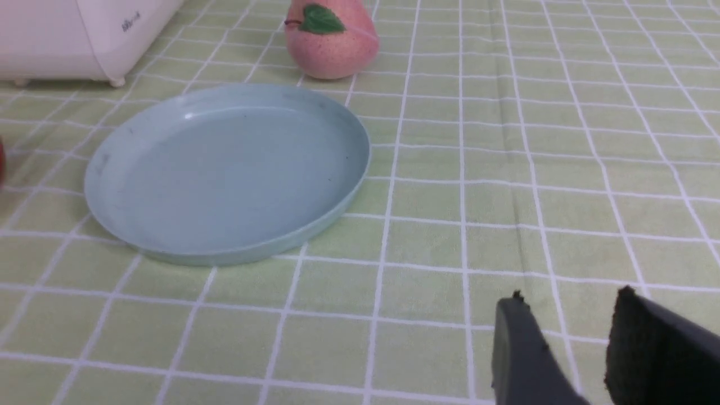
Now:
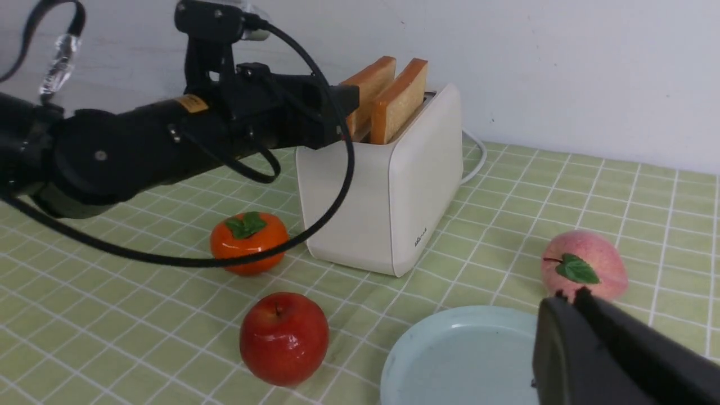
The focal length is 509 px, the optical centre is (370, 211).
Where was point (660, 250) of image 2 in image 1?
[412, 26]
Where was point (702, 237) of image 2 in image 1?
[450, 12]
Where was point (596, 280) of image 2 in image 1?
[342, 28]
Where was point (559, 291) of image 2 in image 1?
[308, 59]
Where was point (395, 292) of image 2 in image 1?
[113, 103]
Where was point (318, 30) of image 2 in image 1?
out of view
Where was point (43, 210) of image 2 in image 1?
moved
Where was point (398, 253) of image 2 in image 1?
[100, 40]
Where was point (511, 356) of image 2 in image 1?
[261, 132]
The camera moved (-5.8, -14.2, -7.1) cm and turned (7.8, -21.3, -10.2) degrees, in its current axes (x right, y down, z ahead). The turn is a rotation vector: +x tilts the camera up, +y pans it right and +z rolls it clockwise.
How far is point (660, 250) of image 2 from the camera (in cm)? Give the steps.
In image 1: (412, 26)
Lens distortion: small
Without the rotation = (412, 26) rotated by (-7.8, 21.3, 10.2) degrees = (642, 113)
Parallax in y = 113 - 250 = -137 px
Pixels from centre = 113 - 211 = -98 px
Depth = (focal length · move down - pixels from centre · move ahead) / parallax = (509 · (-14.2) - (-98) · (-7.1)) / (-137) = (-7227.8 - 695.8) / (-137) = -7923.6 / (-137) = 57.8 cm
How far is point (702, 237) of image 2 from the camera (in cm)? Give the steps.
In image 1: (450, 12)
Lens distortion: small
Without the rotation = (450, 12) rotated by (-7.8, 21.3, 10.2) degrees = (691, 102)
Parallax in y = 102 - 237 = -135 px
Pixels from centre = 102 - 211 = -109 px
Depth = (focal length · move down - pixels from centre · move ahead) / parallax = (509 · (-14.2) - (-109) · (-7.1)) / (-135) = (-7227.8 - 773.9) / (-135) = -8001.7 / (-135) = 59.3 cm
